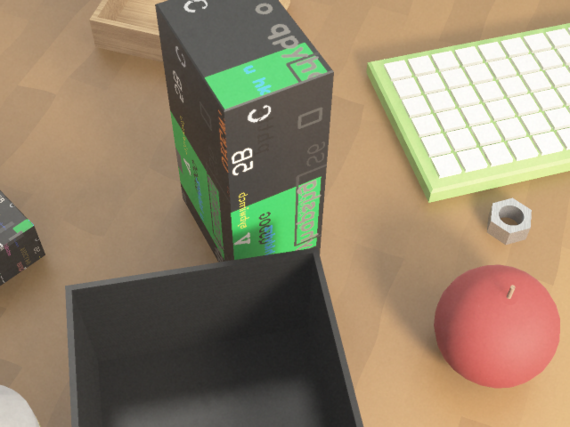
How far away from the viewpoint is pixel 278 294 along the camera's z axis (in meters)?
0.486

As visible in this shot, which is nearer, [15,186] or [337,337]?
[337,337]

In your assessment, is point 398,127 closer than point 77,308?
No

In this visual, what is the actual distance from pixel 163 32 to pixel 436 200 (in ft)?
0.751

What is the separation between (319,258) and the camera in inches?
17.97

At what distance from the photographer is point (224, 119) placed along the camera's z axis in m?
0.409

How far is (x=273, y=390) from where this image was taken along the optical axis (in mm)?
500

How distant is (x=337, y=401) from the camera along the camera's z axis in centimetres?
44.8

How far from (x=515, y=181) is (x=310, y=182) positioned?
180 millimetres

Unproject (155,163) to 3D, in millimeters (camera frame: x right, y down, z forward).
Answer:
(-91, -35, 604)

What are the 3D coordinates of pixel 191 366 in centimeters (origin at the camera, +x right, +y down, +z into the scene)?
(-5.6, 9.1, 50.9)

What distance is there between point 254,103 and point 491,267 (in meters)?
0.174

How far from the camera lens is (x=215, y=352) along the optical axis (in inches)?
20.24

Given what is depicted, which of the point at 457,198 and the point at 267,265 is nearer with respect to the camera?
the point at 267,265

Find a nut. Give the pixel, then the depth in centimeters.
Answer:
(512,213), 57.4 centimeters

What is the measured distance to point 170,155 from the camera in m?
0.609

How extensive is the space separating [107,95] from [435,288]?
284mm

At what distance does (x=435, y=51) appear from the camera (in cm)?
65.5
